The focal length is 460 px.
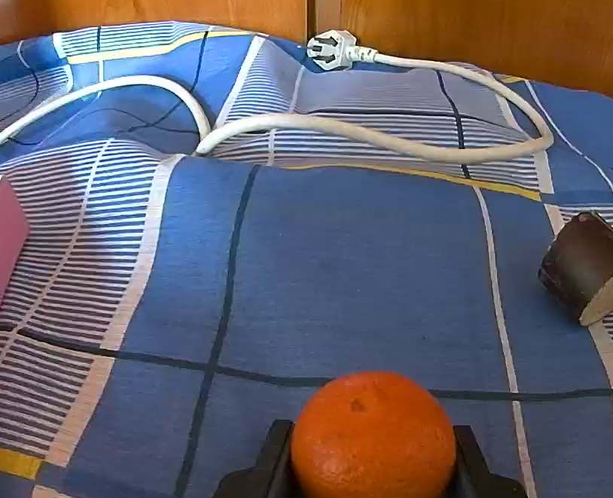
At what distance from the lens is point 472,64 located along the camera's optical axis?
324 millimetres

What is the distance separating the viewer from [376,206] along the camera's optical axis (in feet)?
0.584

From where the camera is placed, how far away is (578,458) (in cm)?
10.6

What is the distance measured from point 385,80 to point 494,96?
6.9 cm

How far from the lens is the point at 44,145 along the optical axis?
23.2cm

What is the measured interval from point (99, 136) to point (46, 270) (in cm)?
7.8

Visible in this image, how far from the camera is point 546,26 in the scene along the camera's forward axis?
0.292 meters

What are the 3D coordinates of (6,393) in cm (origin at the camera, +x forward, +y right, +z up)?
(12.2, -10.0, -4.2)

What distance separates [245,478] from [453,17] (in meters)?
0.330

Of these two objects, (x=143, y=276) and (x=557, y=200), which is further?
(x=557, y=200)

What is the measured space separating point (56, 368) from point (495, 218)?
0.572 ft

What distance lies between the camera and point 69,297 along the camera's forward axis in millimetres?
155

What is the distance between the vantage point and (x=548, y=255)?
0.474 feet

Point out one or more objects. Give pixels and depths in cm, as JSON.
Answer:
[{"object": "mandarin", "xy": [374, 450], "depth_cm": 8.6}]

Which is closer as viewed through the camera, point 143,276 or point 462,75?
point 143,276

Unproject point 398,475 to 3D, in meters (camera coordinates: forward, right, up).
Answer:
(0.084, 0.018, -0.046)

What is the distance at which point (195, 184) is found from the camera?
176mm

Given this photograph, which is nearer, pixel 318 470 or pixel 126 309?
pixel 318 470
